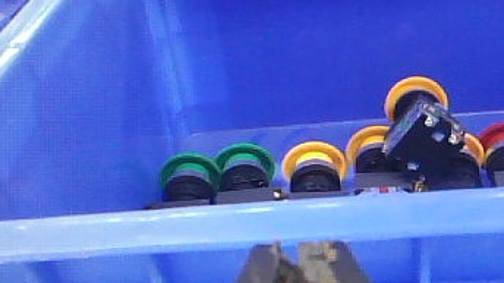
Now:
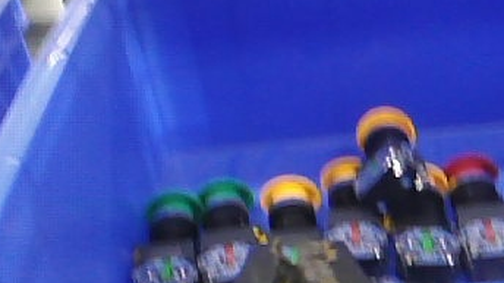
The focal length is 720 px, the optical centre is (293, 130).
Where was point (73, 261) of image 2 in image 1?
[78, 182]
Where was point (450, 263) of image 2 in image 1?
hidden
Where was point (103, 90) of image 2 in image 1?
[119, 34]
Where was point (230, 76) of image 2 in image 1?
[253, 44]
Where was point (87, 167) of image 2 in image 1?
[97, 97]
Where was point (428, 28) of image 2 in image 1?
out of view
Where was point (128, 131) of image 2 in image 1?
[145, 90]
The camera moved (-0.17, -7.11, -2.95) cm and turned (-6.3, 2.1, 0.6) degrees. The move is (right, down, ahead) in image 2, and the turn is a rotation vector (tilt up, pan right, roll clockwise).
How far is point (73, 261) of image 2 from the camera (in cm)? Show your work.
Match in image 1: (78, 182)
Lens distortion: small
With the camera's turn undone = (78, 182) rotated by (6.3, -2.1, -0.6) degrees = (50, 105)
Parallax in y = 105 - 261 = -156 px
Pixels from centre = 105 - 130 = -25 px
Depth = (focal length * move down - pixels from centre * move ahead) / parallax = (720 * (-7.11) - (-25) * (-2.95)) / (-156) = (-5119.2 - 73.75) / (-156) = -5192.95 / (-156) = 33.3 cm
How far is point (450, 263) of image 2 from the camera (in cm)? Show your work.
Match in image 1: hidden, so can't triangulate
Estimated depth ~ 40.8 cm
